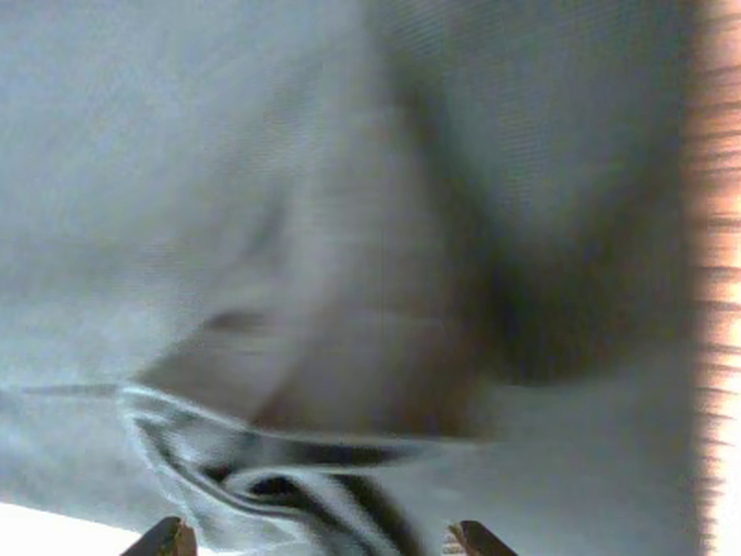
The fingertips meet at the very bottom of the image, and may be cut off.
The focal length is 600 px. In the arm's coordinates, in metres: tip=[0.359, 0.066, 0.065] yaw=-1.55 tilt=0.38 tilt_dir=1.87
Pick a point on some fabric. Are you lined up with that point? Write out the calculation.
Fabric: at (251, 249)
Spot straight below the gripper: (407, 361)
Error right in the picture ≈ -0.044 m
Error up in the picture ≈ 0.019 m
Picture right, in the arm's axes = (cos(yaw), sin(yaw)) = (cos(-1.55), sin(-1.55)) = (0.021, -1.000)
Picture up, in the arm's axes = (-sin(yaw), cos(yaw)) = (1.000, 0.021)
Move = error right × picture right + error up × picture up = -0.044 × (0.021, -1.000) + 0.019 × (1.000, 0.021) = (0.018, 0.044) m
Target = tip + move = (0.359, 0.066) + (0.018, 0.044) = (0.377, 0.110) m
Distance to move = √(0.018² + 0.044²) = 0.048 m
Lined up (within 0.02 m)? 0.048 ≥ 0.02, so no
